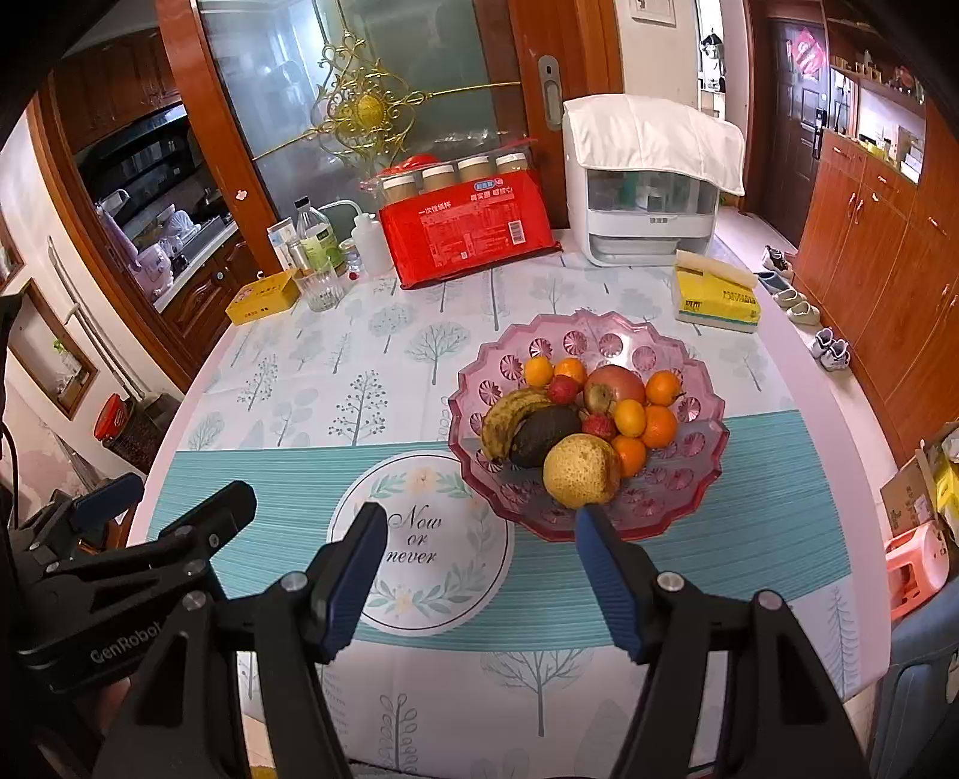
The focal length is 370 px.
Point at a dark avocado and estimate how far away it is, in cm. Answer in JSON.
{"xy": [543, 435], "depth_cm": 34.2}
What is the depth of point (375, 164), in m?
0.62
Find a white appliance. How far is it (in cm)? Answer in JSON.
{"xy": [651, 192], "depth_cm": 45.7}
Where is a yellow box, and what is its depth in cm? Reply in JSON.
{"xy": [264, 297], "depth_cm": 66.4}
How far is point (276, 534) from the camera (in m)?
0.38
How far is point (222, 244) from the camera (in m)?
1.34
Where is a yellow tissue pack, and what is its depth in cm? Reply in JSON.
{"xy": [717, 297], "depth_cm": 42.7}
